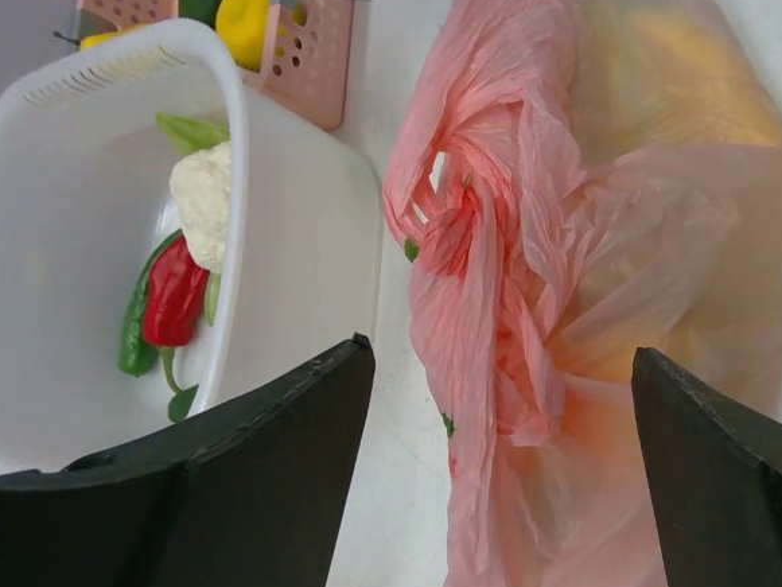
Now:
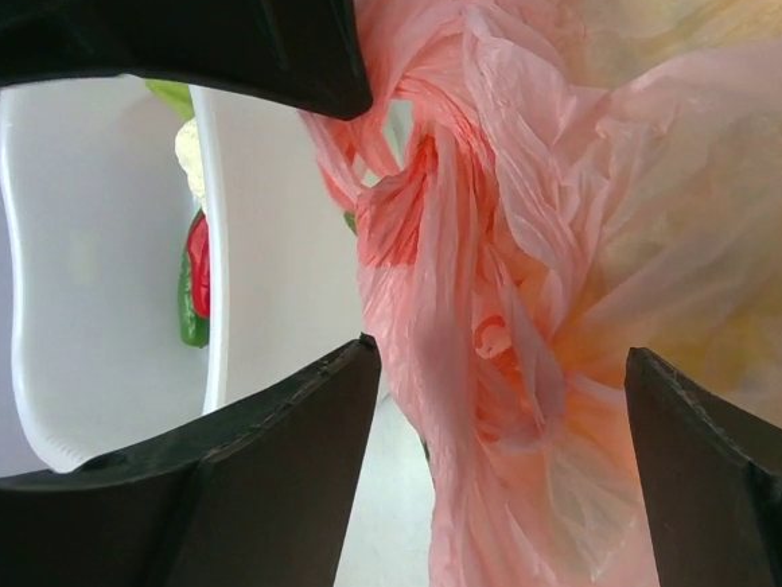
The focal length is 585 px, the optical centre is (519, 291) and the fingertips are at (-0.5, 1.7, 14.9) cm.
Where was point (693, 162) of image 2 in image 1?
[652, 220]
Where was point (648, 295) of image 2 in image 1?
[612, 307]
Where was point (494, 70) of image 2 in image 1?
[543, 136]
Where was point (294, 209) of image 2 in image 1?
[295, 238]
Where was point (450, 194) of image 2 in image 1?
[491, 227]
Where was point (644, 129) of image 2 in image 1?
[623, 197]
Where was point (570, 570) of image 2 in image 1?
[548, 538]
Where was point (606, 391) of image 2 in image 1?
[590, 384]
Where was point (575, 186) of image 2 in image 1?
[573, 228]
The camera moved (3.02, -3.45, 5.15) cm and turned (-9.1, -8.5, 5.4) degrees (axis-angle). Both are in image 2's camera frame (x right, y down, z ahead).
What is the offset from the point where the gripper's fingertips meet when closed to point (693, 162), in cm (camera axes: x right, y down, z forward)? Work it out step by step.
Match in image 1: (652, 220)
Lens distortion: small
Corrected for the turn = (652, 220) rotated by (9.1, 8.5, -5.4) degrees = (741, 100)
Shift in y = 100 - 162 = -62 px
Pixels from centre = 100 - 291 = -191 px
Depth = (focal length * move down - pixels from centre * move ahead) / shift = (585 * (-3.45) - (-191) * 5.15) / (-62) = (-2018.25 - (-983.65)) / (-62) = -1034.6 / (-62) = 16.7 cm
Right of the camera = (x - centre x) * depth / focal length = (693 - 519) * 16.7 / 585 = 5.0 cm
Down from the camera = (y - centre y) * depth / focal length = (162 - 291) * 16.7 / 585 = -3.7 cm
From the fingertips = (right, down, depth) - fingertips = (5.0, -3.7, 16.7) - (-0.5, 1.7, 14.9) = (5.5, -5.4, 1.8) cm
Between the fingers? no
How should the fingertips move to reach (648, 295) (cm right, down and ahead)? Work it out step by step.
Match in image 1: (612, 307)
Lens distortion: small
Corrected for the turn = (612, 307) rotated by (9.1, 8.5, -5.4) degrees = (702, 199)
Shift in y = 199 - 295 = -96 px
Pixels from centre = 199 - 291 = -92 px
Depth = (focal length * move down - pixels from centre * move ahead) / shift = (585 * (-3.45) - (-92) * 5.15) / (-96) = (-2018.25 - (-473.8)) / (-96) = -1544.45 / (-96) = 16.1 cm
Right of the camera = (x - centre x) * depth / focal length = (648 - 519) * 16.1 / 585 = 3.6 cm
Down from the camera = (y - centre y) * depth / focal length = (295 - 291) * 16.1 / 585 = 0.1 cm
From the fingertips = (right, down, depth) - fingertips = (3.6, 0.1, 16.1) - (-0.5, 1.7, 14.9) = (4.1, -1.6, 1.2) cm
Between the fingers? no
